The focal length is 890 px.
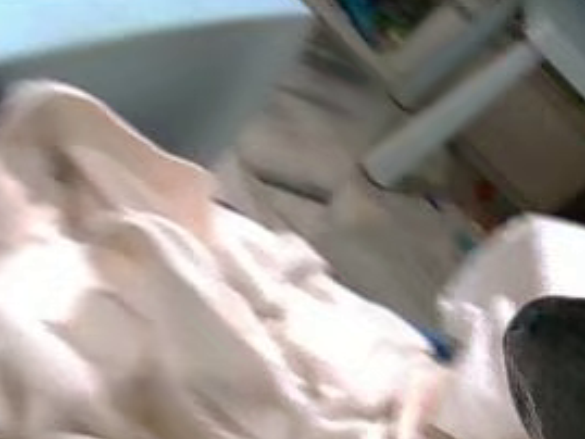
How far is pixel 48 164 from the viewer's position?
206mm

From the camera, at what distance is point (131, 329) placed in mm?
162

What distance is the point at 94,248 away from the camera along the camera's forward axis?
184mm

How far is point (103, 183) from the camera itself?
208mm

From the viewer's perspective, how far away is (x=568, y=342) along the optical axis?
93mm

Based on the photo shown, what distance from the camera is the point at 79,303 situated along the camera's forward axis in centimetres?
16.7

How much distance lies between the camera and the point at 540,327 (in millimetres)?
99

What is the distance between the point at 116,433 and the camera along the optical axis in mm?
145

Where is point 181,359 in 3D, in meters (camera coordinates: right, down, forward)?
(-0.020, 0.025, 0.155)

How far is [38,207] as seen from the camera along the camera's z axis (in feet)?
0.65
